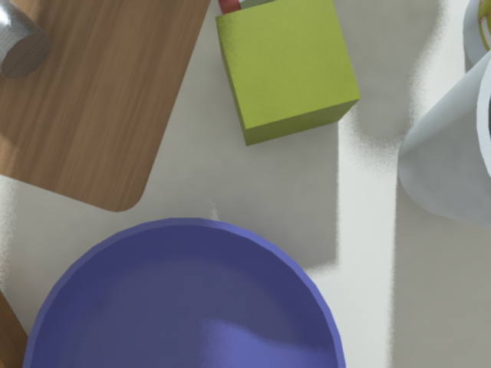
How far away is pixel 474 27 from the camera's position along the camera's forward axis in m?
0.218

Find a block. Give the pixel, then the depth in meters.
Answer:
[286, 67], 0.183 meters

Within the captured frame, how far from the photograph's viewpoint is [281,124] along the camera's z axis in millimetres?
192

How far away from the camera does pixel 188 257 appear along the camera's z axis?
8.33 inches

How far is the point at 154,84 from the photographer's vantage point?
0.749 feet

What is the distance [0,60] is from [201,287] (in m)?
0.131

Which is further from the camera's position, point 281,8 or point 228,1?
point 228,1

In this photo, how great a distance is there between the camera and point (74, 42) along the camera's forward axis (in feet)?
0.754

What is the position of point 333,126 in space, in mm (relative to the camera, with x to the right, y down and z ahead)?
(41, -27, 227)

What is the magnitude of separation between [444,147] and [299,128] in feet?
0.245

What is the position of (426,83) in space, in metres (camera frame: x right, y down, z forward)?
(0.086, -0.048, 0.228)

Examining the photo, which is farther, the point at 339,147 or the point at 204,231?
the point at 339,147

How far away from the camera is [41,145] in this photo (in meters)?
0.227

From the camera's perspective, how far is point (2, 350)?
0.197m

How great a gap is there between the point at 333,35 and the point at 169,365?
15.7cm

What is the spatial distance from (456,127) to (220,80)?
119 mm

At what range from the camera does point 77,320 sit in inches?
8.06
